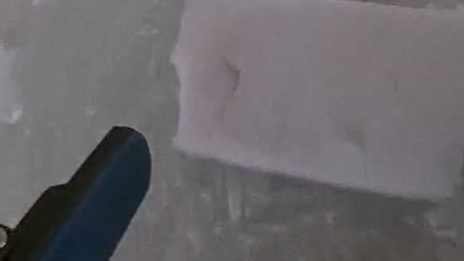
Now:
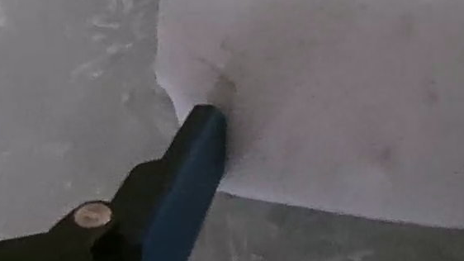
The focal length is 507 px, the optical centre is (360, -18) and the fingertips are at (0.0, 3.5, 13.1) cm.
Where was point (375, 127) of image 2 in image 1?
[350, 115]
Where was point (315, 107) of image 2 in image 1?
[307, 90]
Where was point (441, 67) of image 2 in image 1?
[405, 71]
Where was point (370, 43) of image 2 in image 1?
[349, 49]
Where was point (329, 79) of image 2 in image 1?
[319, 68]
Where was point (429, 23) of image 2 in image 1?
[398, 36]
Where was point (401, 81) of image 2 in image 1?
[376, 73]
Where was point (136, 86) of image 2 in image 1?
[161, 65]
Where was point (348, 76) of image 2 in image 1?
[334, 66]
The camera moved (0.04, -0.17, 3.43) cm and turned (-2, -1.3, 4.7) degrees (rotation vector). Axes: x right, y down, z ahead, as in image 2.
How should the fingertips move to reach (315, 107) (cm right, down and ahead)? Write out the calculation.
Match in image 1: (307, 90)
Lens distortion: small
Without the rotation = (307, 90) rotated by (2, 1.3, -4.7) degrees = (327, 75)
Disparity in y = 75 − 107 = -32 px
Pixels from centre = 75 − (-18) = 93 px
Depth = (focal length × move down − pixels from centre × move ahead) / disparity = (507 × (-0.17) − 93 × 3.43) / (-32) = (-86.19 − 318.99) / (-32) = -405.18 / (-32) = 12.7 cm
Right of the camera = (x − centre x) × depth / focal length = (315 − 360) × 12.7 / 507 = -1.1 cm
Down from the camera = (y − centre y) × depth / focal length = (107 − (-18)) × 12.7 / 507 = 3.1 cm
Offset = (right, down, depth) − fingertips = (-1.1, 3.1, 12.7) − (0.0, 3.5, 13.1) = (-1.1, -0.4, -0.4) cm
Would the fingertips close on that exact spot? yes
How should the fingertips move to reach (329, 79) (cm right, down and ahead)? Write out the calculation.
Match in image 1: (319, 68)
Lens distortion: small
Without the rotation = (319, 68) rotated by (2, 1.3, -4.7) degrees = (337, 52)
Disparity in y = 52 − 79 = -27 px
Pixels from centre = 52 − (-18) = 70 px
Depth = (focal length × move down − pixels from centre × move ahead) / disparity = (507 × (-0.17) − 70 × 3.43) / (-27) = (-86.19 − 240.1) / (-27) = -326.29 / (-27) = 12.1 cm
Right of the camera = (x − centre x) × depth / focal length = (329 − 360) × 12.1 / 507 = -0.7 cm
Down from the camera = (y − centre y) × depth / focal length = (79 − (-18)) × 12.1 / 507 = 2.3 cm
Offset = (right, down, depth) − fingertips = (-0.7, 2.3, 12.1) − (0.0, 3.5, 13.1) = (-0.7, -1.2, -1.0) cm
Would the fingertips close on that exact spot? maybe
